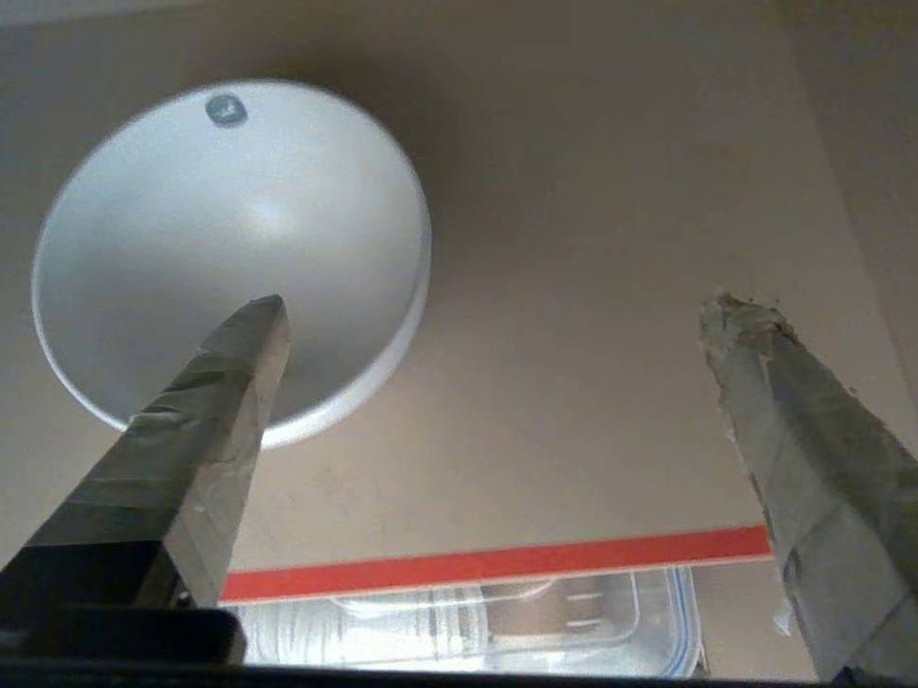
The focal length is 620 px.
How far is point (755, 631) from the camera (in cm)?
34.1
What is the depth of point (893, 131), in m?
0.234
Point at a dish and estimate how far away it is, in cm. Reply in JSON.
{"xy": [218, 220], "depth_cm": 21.7}
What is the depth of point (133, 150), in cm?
19.4
